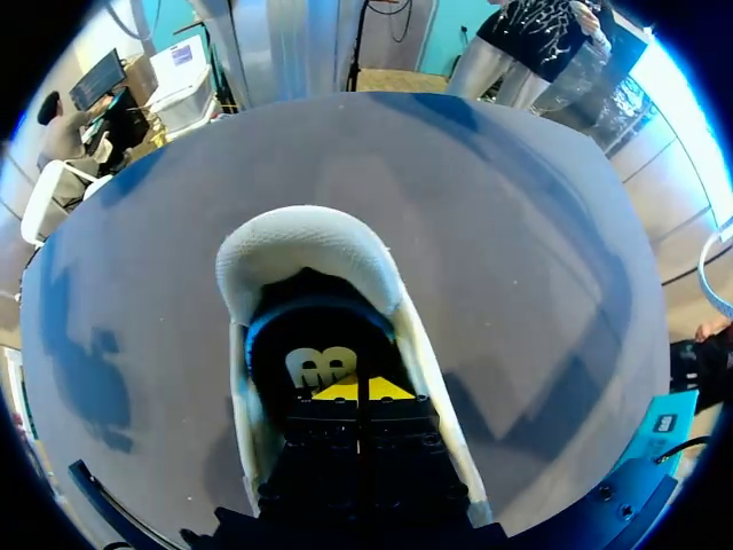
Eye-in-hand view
How far does the camera sit from the spot at (x=411, y=127)?
A: 38.5 centimetres
B: 13.7 centimetres
C: 64.5 centimetres
D: 23.0 centimetres
D
How far away from the viewer does the spot at (x=223, y=170) sit?
A: 3.0 centimetres
B: 19.1 centimetres
C: 10.3 centimetres
D: 5.5 centimetres
B
how far between the spot at (x=199, y=407) and the spot at (x=197, y=110)
A: 1500.9 centimetres
B: 691.3 centimetres
C: 318.5 centimetres
D: 146.7 centimetres
D
The spot at (x=412, y=281) closer than 9 centimetres to the lens?
A: Yes
B: No
B
Tell me how far into the scene the spot at (x=197, y=110) sits, measured from the camera.
A: 83.2 centimetres
B: 42.2 centimetres
C: 59.2 centimetres
A
For my depth test, please say which of the spot at (x=332, y=150) and the spot at (x=199, y=407) is the farther object.
A: the spot at (x=332, y=150)
B: the spot at (x=199, y=407)
A
How far away from the viewer does the spot at (x=255, y=233) sit?
A: 7.1 centimetres
B: 14.4 centimetres
C: 5.0 centimetres
D: 10.1 centimetres
C
How far is the spot at (x=332, y=150) to the spot at (x=412, y=281)?
A: 9.5 centimetres
B: 6.3 centimetres
C: 21.9 centimetres
D: 14.5 centimetres
D
